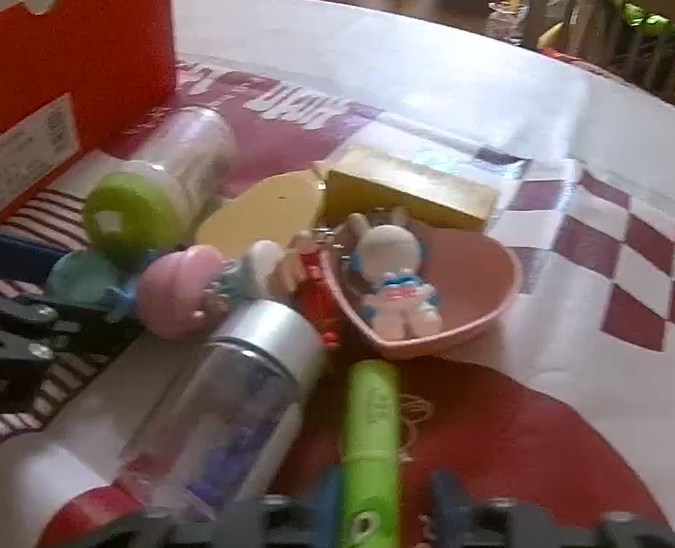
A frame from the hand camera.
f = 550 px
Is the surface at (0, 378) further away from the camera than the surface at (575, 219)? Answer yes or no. no
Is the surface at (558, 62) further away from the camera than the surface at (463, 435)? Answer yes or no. yes
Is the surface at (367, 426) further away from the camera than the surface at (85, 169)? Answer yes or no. no
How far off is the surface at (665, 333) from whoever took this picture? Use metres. 0.214 m
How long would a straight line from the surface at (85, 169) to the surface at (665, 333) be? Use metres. 0.315 m
